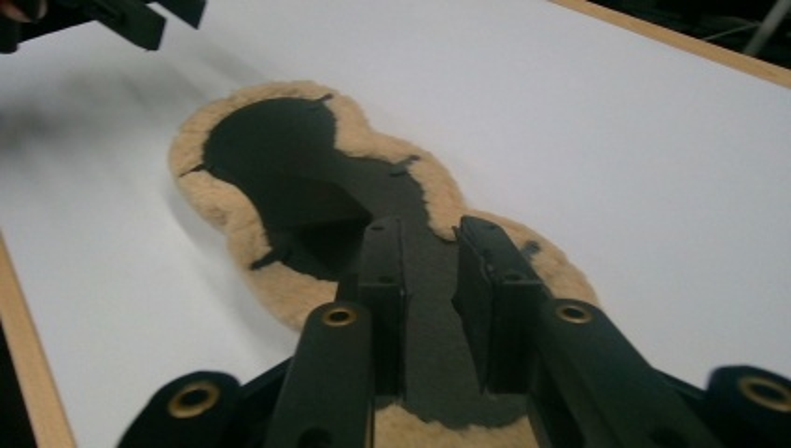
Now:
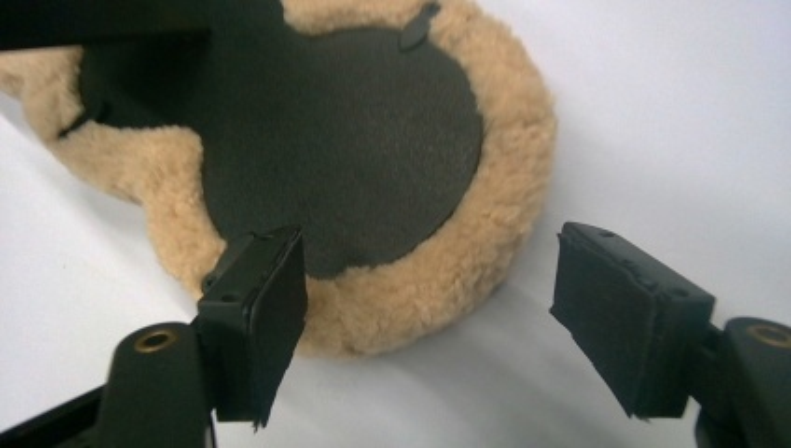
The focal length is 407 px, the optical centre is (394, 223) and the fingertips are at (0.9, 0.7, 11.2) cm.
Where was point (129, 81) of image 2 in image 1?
[310, 238]
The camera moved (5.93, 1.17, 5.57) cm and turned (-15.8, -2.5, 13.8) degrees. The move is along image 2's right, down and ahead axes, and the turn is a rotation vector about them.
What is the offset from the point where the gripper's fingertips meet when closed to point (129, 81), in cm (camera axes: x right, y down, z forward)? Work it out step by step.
Same point in image 1: (310, 238)
Lens distortion: small
Without the rotation = (310, 238) rotated by (15.8, 2.5, -13.8) degrees = (319, 143)
Shift in x = 319 - 129 = 190 px
Pixels from centre = 319 - 394 = -75 px
Depth = (focal length · move right - pixels from centre · move ahead) / shift = (407 · 5.93 - (-75) · 5.57) / 190 = (2413.51 - (-417.75)) / 190 = 2831.26 / 190 = 14.9 cm
Right of the camera = (x - centre x) · depth / focal length = (129 - 394) · 14.9 / 407 = -9.7 cm
Down from the camera = (y - centre y) · depth / focal length = (81 - 223) · 14.9 / 407 = -5.2 cm
Offset = (right, down, depth) - fingertips = (-9.7, -5.2, 14.9) - (0.9, 0.7, 11.2) = (-10.6, -5.9, 3.7) cm
Between the fingers? no
